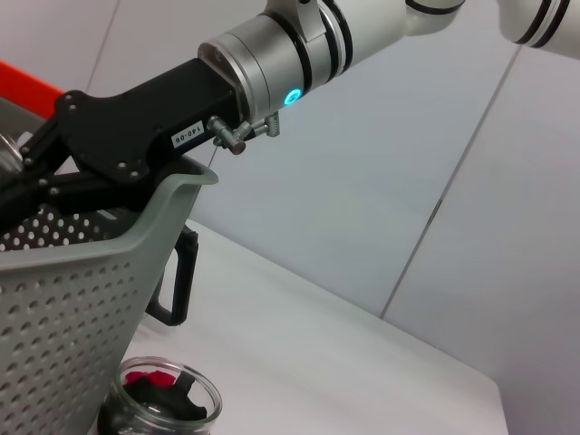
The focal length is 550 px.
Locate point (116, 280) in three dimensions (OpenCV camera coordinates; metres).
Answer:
(-0.086, 0.030, 0.284)

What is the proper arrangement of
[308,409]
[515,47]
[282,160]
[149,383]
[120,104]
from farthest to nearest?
[282,160] → [515,47] → [308,409] → [149,383] → [120,104]

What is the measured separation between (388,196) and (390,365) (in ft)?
0.917

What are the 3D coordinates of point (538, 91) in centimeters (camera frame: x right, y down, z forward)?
(36.9, -18.9, 80.9)

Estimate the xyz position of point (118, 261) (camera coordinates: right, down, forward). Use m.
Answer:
(-0.082, 0.020, 0.276)

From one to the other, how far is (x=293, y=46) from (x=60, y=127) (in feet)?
0.463

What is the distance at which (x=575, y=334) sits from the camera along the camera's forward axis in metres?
0.820

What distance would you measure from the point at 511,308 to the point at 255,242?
0.420 m

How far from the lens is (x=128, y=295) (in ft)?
1.002

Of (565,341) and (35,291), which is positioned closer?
(35,291)

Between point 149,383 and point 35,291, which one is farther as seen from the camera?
point 149,383

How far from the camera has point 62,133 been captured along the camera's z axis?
0.302m

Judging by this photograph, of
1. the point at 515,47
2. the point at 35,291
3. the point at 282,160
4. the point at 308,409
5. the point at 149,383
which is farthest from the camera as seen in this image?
the point at 282,160

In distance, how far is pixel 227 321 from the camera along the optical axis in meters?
0.635

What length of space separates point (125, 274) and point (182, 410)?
135 mm

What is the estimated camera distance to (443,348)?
34.52 inches

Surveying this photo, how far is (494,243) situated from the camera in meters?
0.843

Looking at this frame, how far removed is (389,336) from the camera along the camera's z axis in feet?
2.718

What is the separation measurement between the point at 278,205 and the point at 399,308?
260mm

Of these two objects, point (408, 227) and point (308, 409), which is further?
point (408, 227)

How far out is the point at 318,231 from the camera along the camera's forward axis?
3.011 feet

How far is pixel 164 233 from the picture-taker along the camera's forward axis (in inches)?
12.11

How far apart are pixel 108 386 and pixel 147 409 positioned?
0.035 meters
